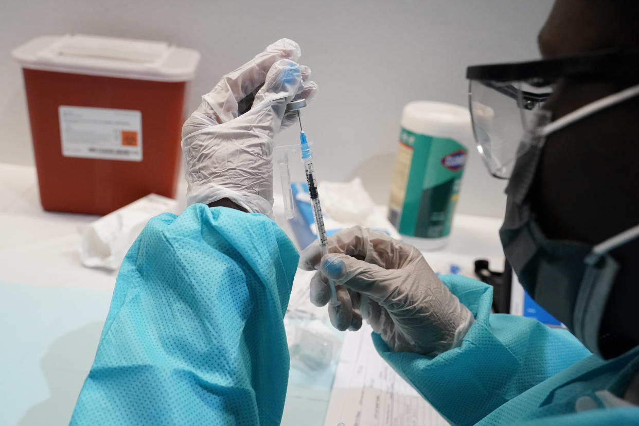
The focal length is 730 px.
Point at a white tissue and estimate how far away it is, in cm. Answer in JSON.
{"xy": [120, 230], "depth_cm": 85.2}
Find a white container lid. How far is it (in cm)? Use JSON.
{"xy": [108, 57], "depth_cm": 88.1}
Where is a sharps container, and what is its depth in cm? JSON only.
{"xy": [104, 119], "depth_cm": 88.4}
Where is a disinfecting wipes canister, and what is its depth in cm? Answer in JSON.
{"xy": [428, 171], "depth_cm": 92.8}
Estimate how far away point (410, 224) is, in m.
0.97
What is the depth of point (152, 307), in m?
0.57
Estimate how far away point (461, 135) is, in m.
0.91
